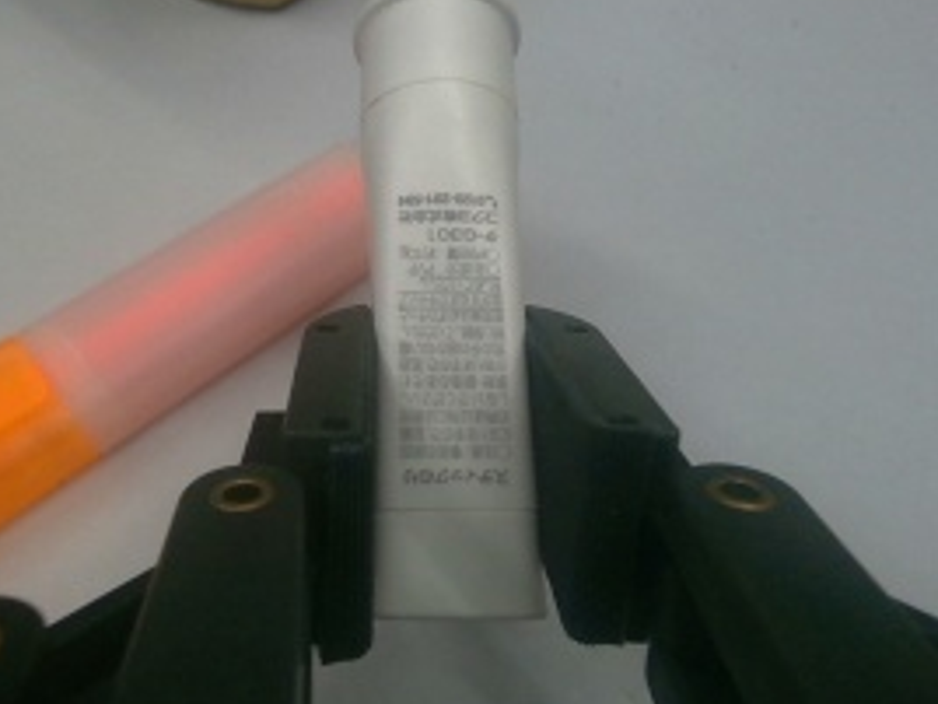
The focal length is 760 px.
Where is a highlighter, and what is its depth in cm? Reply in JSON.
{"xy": [96, 362], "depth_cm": 12.7}
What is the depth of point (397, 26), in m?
0.095
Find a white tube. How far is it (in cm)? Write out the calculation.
Location: (446, 285)
Opposite edges: (375, 300), (518, 295)
Span in the image = √((518 - 375)² + (300 - 295)²) = 143 px
Actual span ≈ 1.6 cm
Distance = focal length · actual span / span in the image = 760 · 1.6 / 143 = 8.5 cm
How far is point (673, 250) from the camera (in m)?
0.161
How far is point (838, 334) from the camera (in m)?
0.148
